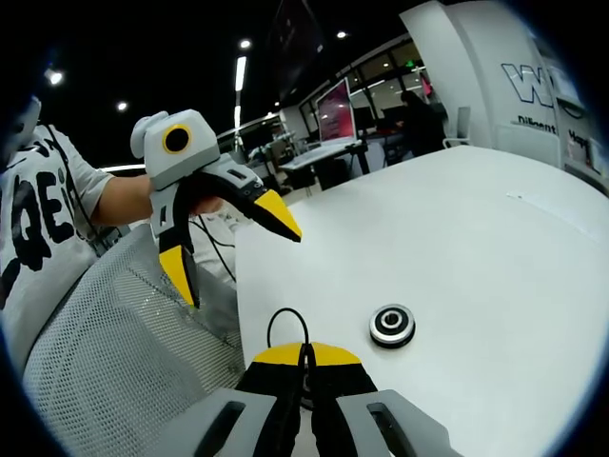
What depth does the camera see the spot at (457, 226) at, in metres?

0.254

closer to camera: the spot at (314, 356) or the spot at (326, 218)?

spot at (314, 356)

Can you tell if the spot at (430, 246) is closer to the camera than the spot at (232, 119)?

yes

